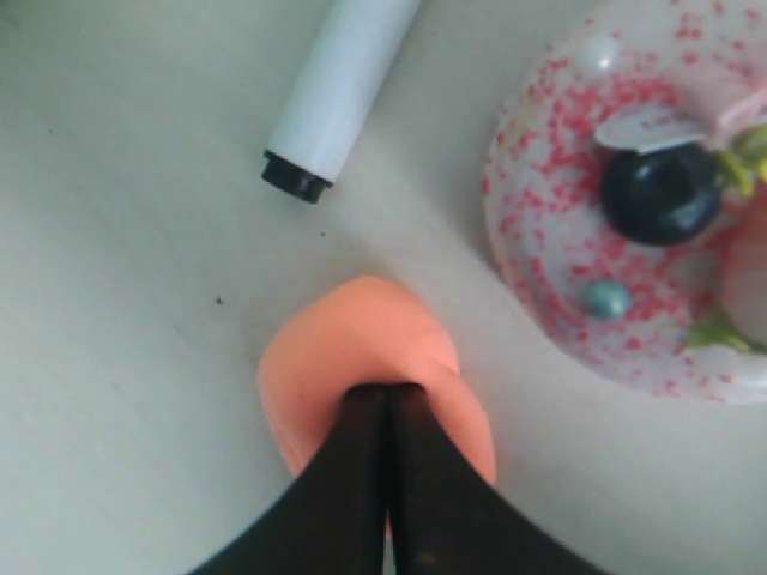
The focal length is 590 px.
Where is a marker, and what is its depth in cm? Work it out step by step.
Location: (363, 32)
Edges: (303, 72), (372, 105)
Size in pixels = sqrt((372 - 303)**2 + (105 - 72)**2) = 76 px
Actual size ~ 1.5 cm
Distance = focal length * actual size / size in pixels = 590 * 1.5 / 76 = 11.6 cm
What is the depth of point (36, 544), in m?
0.141
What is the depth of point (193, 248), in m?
0.131
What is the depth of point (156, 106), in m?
0.129
